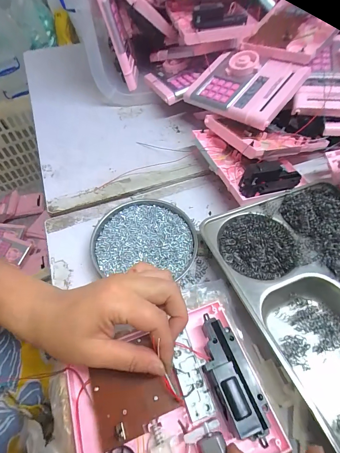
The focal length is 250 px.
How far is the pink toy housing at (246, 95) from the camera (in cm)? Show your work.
Edges: (183, 98), (310, 69)
Physical span ~ 21.7 cm
Span in the image = sqrt((310 - 183)**2 + (98 - 69)**2) = 130 px
Distance = focal length * physical span / span in the image = 250 * 21.7 / 130 = 41.7 cm
